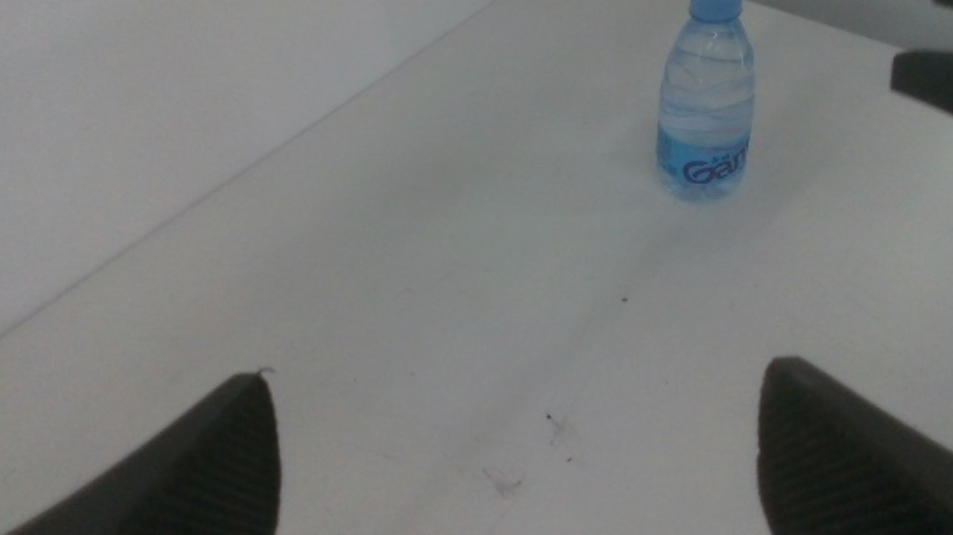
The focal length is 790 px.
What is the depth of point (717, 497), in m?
0.44
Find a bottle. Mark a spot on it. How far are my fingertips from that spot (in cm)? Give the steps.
Where the fingertips would meet: at (521, 426), depth ≈ 11.9 cm
Bottle: at (705, 121), depth ≈ 52.4 cm
Ahead = object depth − fingertip depth = 52.4 − 11.9 = 40.5 cm
Right of the fingertips ≈ 13.5 cm
Down from the fingertips ≈ -9.6 cm
Straight-line distance = √(ahead² + right² + down²) = √(40.5² + 13.5² + (-9.6)²) = 43.8 cm
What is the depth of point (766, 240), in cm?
55.6
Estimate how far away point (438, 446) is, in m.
0.48
